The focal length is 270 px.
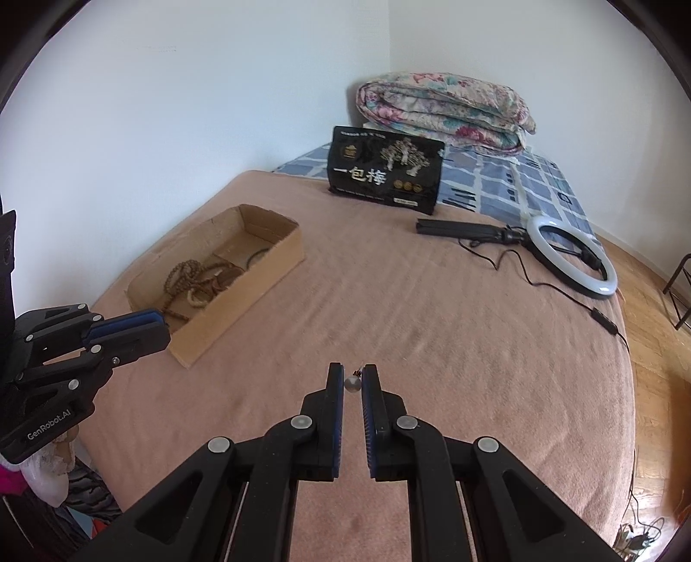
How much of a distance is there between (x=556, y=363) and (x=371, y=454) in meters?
0.336

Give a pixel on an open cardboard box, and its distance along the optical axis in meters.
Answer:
(245,298), 0.334 meters

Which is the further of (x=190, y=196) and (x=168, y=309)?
(x=190, y=196)

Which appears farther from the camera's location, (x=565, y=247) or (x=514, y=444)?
(x=565, y=247)

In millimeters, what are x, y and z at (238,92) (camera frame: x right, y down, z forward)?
(-294, -558, 506)

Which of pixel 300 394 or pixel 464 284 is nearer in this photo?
pixel 300 394

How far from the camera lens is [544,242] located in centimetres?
39.1

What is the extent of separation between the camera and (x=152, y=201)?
1.484 ft

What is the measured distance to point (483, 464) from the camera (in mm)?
58

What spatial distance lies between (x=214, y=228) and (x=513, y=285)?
0.515 m

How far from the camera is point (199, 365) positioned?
292mm

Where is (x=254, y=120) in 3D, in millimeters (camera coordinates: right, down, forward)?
(-269, -517, 601)

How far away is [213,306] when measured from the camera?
28.4 centimetres

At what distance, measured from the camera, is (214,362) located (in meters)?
0.296

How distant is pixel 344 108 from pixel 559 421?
4.044 ft

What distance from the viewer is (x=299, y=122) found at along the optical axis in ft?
2.479

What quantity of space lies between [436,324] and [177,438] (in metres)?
0.347

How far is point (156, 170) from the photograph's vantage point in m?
0.430
